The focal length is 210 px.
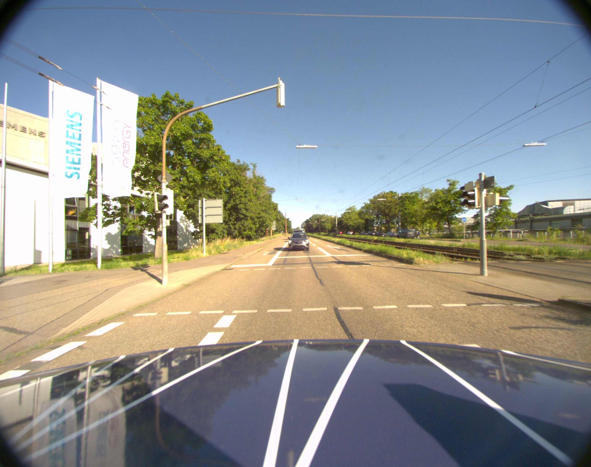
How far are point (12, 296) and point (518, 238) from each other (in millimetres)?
40127

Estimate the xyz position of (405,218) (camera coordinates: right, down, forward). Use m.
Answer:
(29.18, -4.75, 55.75)

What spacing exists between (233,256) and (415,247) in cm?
1561

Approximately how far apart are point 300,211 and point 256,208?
37.5 metres

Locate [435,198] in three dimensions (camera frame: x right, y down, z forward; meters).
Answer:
(25.01, -6.66, 37.47)

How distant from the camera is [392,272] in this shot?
317 inches

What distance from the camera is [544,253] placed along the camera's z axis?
36.1 feet

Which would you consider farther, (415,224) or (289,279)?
(415,224)

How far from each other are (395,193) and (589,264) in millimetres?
56432

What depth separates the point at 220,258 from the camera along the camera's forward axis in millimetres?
13869

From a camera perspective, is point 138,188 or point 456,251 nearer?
point 138,188

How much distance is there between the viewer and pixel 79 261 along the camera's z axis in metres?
19.4

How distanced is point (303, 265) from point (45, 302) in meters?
8.67

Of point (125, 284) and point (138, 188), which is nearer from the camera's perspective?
point (125, 284)

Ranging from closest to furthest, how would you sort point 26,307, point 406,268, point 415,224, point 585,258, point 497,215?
1. point 26,307
2. point 406,268
3. point 585,258
4. point 497,215
5. point 415,224

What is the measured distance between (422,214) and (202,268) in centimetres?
5577

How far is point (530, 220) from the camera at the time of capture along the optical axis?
47.2 m

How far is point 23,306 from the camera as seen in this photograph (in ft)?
16.9

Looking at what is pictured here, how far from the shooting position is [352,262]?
36.3 feet

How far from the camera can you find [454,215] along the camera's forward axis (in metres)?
37.0

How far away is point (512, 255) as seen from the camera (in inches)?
471

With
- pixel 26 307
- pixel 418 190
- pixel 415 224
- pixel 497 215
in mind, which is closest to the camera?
pixel 26 307

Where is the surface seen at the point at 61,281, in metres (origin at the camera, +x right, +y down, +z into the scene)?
(-9.04, 1.75, 7.97)
